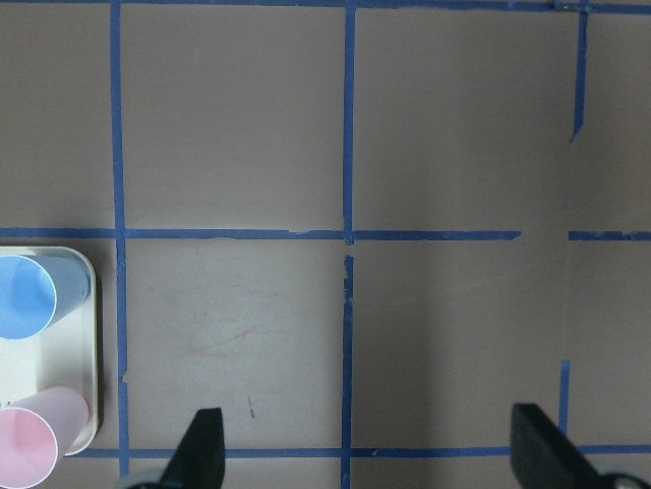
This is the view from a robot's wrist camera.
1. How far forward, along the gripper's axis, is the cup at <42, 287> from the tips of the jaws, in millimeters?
322
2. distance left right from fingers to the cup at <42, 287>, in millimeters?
310 to the left
